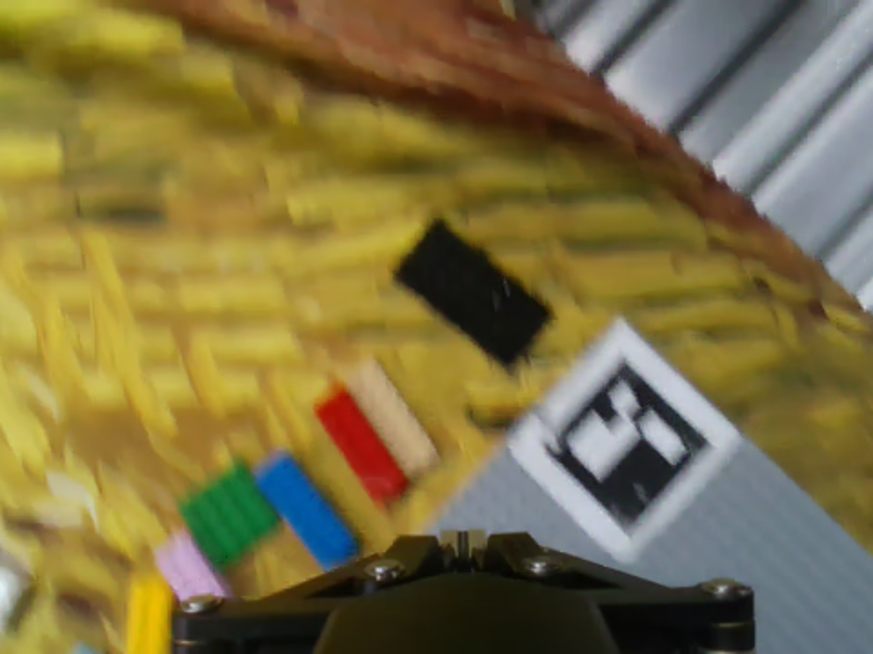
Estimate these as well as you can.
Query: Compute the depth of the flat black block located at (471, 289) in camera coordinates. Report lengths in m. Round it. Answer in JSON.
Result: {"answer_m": 0.34}
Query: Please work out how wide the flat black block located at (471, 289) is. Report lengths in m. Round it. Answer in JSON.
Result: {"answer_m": 0.03}
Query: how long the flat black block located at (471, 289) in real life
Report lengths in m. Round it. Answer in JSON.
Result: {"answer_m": 0.06}
